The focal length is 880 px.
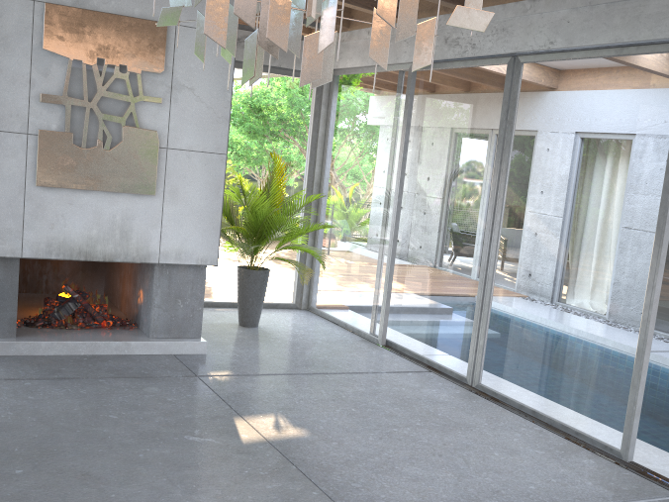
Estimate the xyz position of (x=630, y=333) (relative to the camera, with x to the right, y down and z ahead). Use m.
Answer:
(1.97, 0.55, 5.77)

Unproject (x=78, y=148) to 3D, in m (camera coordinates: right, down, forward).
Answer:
(-1.96, -0.79, 6.85)

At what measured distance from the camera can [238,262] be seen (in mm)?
9871

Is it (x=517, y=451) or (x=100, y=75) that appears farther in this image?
(x=100, y=75)

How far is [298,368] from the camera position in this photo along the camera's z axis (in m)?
7.38

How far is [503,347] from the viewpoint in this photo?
7.00 metres

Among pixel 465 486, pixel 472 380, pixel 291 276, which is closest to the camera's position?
pixel 465 486

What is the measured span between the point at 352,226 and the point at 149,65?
3079 millimetres

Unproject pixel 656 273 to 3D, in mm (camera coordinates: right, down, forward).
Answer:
(2072, 146, 5592)

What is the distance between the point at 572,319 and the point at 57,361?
392 cm

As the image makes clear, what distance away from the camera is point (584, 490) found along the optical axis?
16.8 feet

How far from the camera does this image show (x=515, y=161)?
23.0ft

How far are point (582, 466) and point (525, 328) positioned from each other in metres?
1.45

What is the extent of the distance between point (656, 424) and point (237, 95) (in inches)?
214

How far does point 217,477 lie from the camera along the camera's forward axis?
15.6ft

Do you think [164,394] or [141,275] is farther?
[141,275]

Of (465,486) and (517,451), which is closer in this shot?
(465,486)

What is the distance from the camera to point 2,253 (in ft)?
22.1

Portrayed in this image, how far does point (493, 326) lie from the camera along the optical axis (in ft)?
23.4

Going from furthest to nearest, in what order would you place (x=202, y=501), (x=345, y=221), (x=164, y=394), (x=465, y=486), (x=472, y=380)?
(x=345, y=221) → (x=472, y=380) → (x=164, y=394) → (x=465, y=486) → (x=202, y=501)

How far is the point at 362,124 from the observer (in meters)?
9.22

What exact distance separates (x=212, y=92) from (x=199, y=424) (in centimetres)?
291

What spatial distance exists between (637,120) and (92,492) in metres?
4.11
